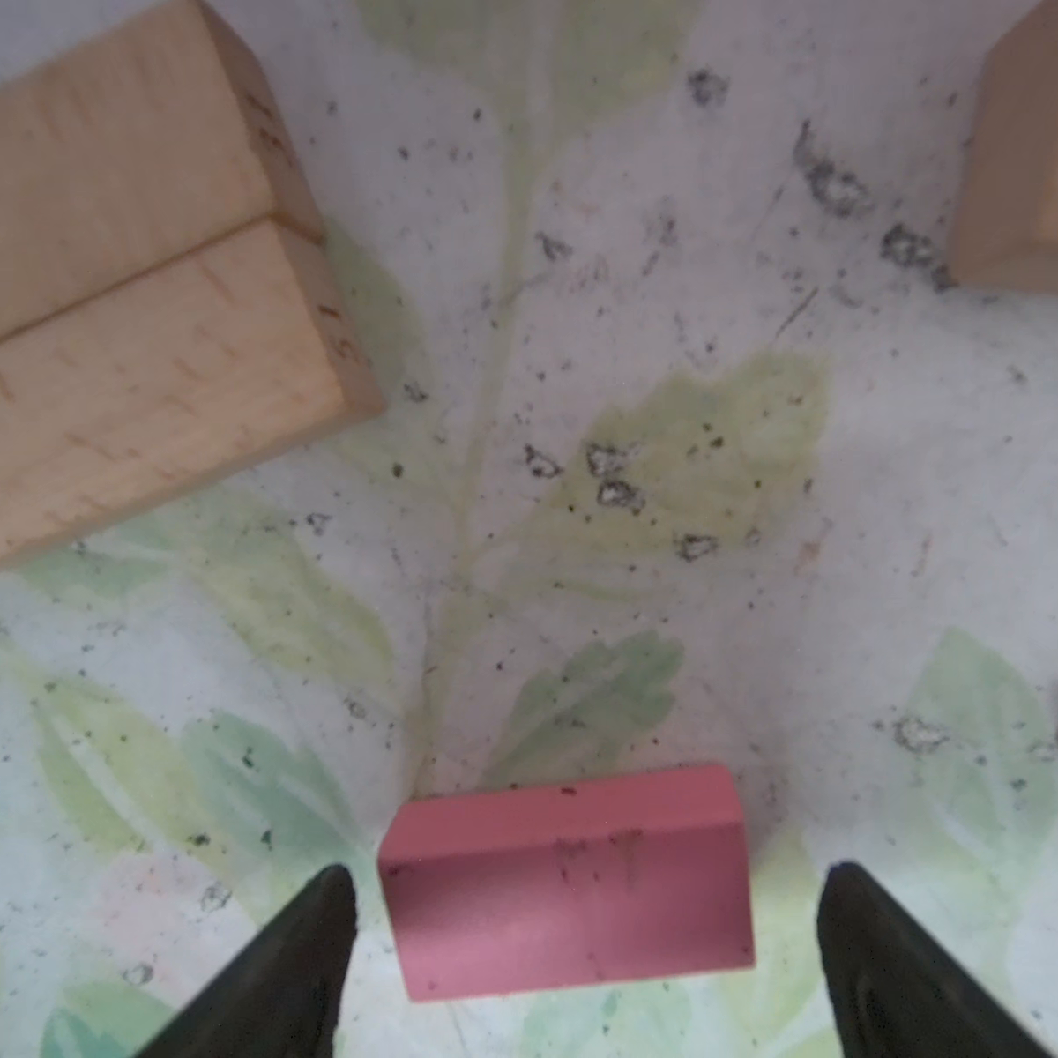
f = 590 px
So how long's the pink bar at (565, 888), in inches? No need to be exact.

2 inches

